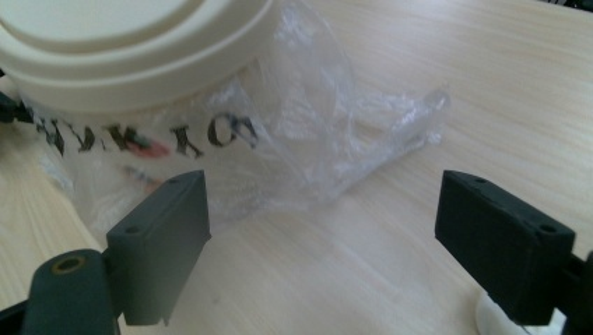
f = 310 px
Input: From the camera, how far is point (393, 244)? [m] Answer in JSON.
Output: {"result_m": 0.199}
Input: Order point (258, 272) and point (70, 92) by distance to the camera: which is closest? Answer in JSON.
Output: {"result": "point (70, 92)"}
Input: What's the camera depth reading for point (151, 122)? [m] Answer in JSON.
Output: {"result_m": 0.129}
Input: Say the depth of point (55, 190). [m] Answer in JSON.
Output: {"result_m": 0.256}
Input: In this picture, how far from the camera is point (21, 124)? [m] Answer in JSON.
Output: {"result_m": 0.311}
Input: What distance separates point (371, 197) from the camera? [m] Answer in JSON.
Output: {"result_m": 0.221}
